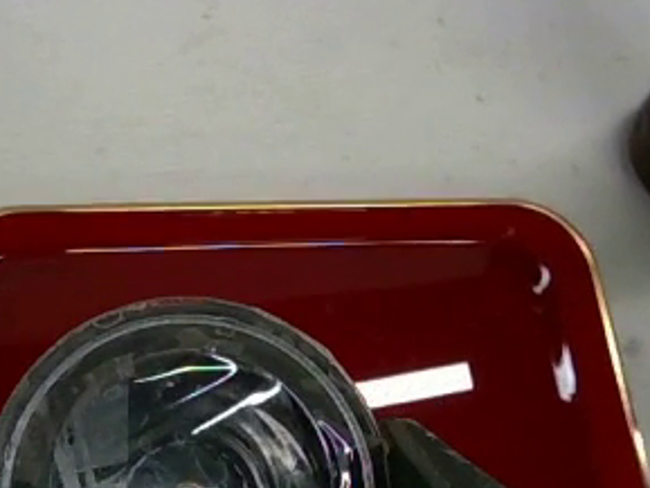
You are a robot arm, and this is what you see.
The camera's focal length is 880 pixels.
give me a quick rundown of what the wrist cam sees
A glossy dark red tray with a gold rim sits on a pale grey surface, partly out of frame. A round, clear and dark glossy object is in front of it at the lower left, with a dark piece beside it. Another dark object is cut off at the right edge.

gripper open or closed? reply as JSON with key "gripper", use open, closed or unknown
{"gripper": "unknown"}

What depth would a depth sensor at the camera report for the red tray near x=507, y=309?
The depth of the red tray near x=507, y=309 is 34.4 centimeters.

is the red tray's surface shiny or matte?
Shiny, with bright reflections

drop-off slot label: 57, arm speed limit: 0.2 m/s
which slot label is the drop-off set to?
The drop-off slot label is 57.

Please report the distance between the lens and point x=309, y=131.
In camera coordinates, point x=309, y=131 has a depth of 35.7 centimeters.

